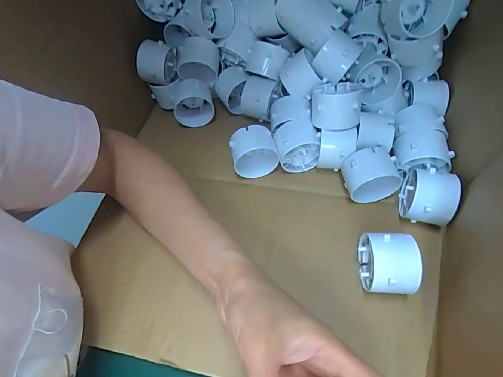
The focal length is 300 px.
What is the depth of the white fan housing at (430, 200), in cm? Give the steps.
Endpoints: (398, 196), (460, 196)
Physical span ≈ 6.0 cm
Span in the image = 460 − 398 = 62 px
Depth = focal length × physical span ÷ span in the image = 300 × 6.0 ÷ 62 = 29.0 cm
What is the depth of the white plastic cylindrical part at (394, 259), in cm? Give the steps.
Endpoints: (358, 261), (422, 262)
Physical span ≈ 5.4 cm
Span in the image = √((422 − 358)² + (262 − 261)²) = 64 px
Depth = focal length × physical span ÷ span in the image = 300 × 5.4 ÷ 64 = 25.3 cm
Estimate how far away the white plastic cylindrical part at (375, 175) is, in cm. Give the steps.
Endpoints: (344, 185), (395, 164)
Physical span ≈ 5.6 cm
Span in the image = √((395 − 344)² + (185 − 164)²) = 55 px
Depth = focal length × physical span ÷ span in the image = 300 × 5.6 ÷ 55 = 30.5 cm
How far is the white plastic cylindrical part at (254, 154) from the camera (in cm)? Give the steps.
Endpoints: (253, 124), (253, 178)
Physical span ≈ 5.9 cm
Span in the image = 178 − 124 = 54 px
Depth = focal length × physical span ÷ span in the image = 300 × 5.9 ÷ 54 = 32.8 cm
